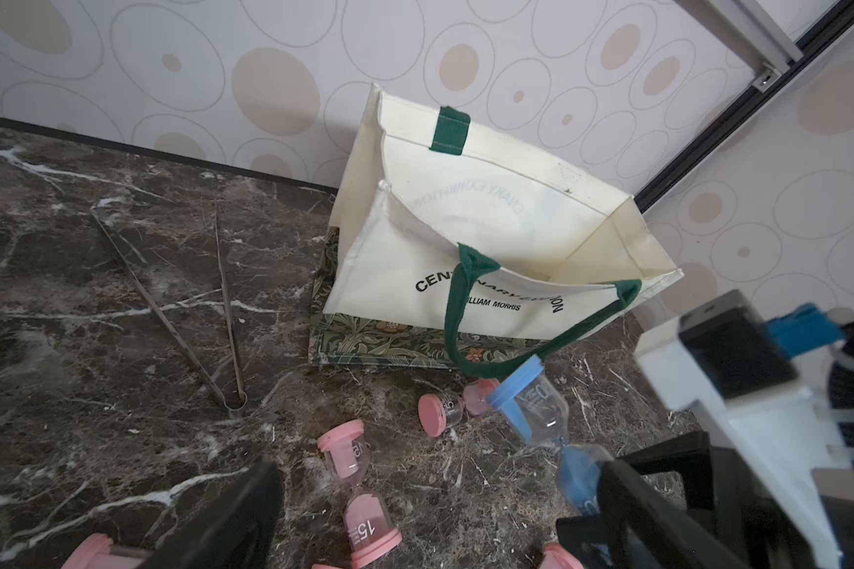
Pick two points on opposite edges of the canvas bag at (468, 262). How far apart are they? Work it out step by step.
True span ≈ 30.3 cm
Edge pixels: (330, 219), (624, 312)
Apparent span = √((624 - 330)² + (312 - 219)²) = 308 px
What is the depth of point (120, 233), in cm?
34.5
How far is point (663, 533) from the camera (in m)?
0.070
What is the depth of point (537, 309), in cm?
38.1
